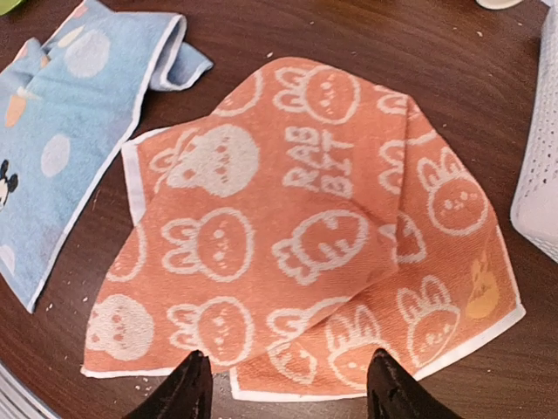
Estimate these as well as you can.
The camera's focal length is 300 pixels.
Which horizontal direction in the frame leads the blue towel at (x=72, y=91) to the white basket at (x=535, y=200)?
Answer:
right
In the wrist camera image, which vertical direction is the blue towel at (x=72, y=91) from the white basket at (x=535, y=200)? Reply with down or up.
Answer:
up
